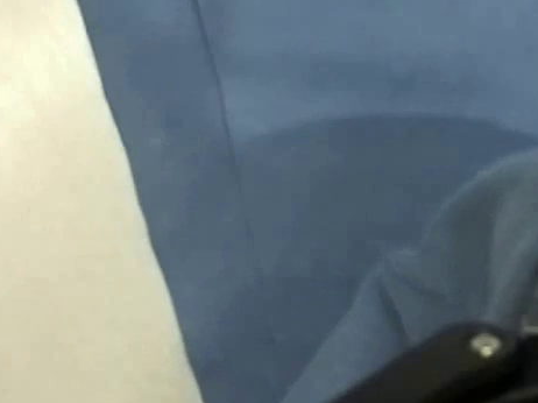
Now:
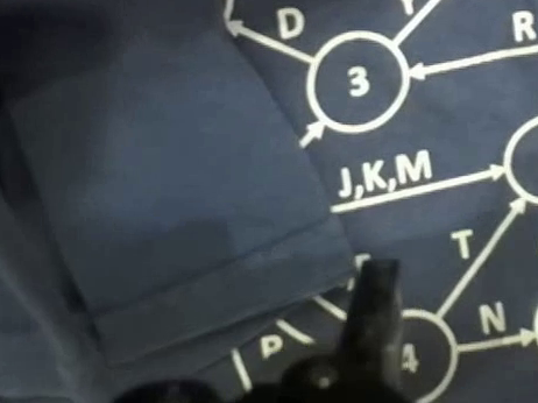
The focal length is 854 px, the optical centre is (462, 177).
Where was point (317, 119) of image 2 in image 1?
out of view
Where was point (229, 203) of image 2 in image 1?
out of view
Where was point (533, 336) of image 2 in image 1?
out of view
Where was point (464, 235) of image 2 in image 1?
out of view
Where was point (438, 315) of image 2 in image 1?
out of view
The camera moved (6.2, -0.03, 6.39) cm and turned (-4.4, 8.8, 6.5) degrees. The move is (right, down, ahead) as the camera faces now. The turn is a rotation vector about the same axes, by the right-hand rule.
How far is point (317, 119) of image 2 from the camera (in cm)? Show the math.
Match in image 1: out of view, so can't triangulate
Depth by eye ≈ 23.4 cm
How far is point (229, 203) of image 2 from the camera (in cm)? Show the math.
Match in image 1: out of view, so can't triangulate
Depth by eye ≈ 23.2 cm
